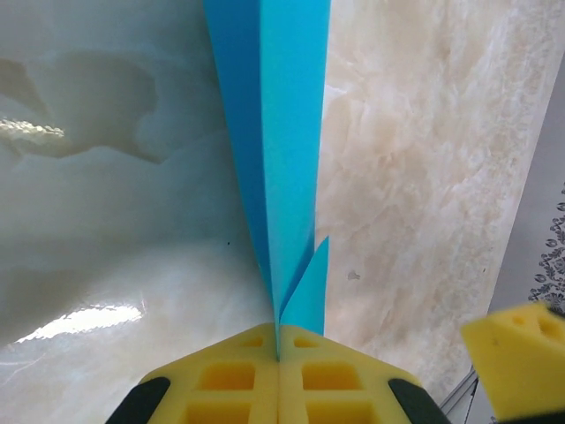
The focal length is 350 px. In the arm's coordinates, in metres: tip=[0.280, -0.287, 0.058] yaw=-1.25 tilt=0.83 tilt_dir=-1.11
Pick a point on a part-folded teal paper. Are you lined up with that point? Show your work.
Part-folded teal paper: at (269, 43)
Spot straight below the gripper: (188, 283)
Offset right in the image: about 0.030 m
Offset up in the image: about 0.078 m
Image right, in the arm's axes = (cos(yaw), sin(yaw)) = (cos(-1.25), sin(-1.25)) = (0.315, -0.949)
Image up, in the arm's axes = (-sin(yaw), cos(yaw)) = (0.949, 0.315)
Move = offset right * image right + offset up * image up = 0.030 * (0.315, -0.949) + 0.078 * (0.949, 0.315) = (0.083, -0.004) m
Goal = tip + move = (0.280, -0.287) + (0.083, -0.004) = (0.363, -0.291) m
Length of the move = sqrt(0.083^2 + (-0.004)^2) = 0.083 m
Lined up (within 0.02 m)? 0.083 >= 0.02, so no
